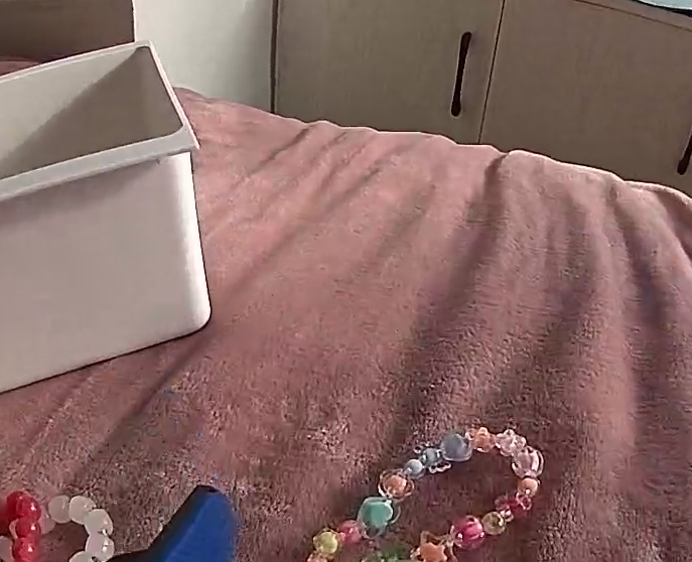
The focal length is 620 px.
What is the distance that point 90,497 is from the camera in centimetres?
21.6

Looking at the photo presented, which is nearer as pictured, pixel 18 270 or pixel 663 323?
pixel 18 270

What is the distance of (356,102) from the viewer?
971mm

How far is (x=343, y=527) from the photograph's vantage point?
19.8 centimetres

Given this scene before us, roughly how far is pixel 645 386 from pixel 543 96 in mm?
704

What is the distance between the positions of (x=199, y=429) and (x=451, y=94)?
77.6cm

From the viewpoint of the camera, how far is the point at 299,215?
356 millimetres

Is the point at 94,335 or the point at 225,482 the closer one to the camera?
the point at 225,482

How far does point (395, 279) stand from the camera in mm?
308

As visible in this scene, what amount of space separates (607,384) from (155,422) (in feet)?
0.613

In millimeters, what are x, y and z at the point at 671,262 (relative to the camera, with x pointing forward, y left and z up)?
(307, -177, 12)

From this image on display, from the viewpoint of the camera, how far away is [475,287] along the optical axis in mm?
299

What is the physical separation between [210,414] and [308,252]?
0.112 metres

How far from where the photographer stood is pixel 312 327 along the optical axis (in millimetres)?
281

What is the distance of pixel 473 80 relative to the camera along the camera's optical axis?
87.3 centimetres

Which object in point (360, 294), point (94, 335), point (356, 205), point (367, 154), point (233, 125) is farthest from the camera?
point (233, 125)

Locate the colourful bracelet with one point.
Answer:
[430, 514]

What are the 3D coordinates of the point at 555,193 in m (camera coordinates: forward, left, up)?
(0.382, -0.134, 0.057)

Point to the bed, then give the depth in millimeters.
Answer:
(672, 347), 251 millimeters
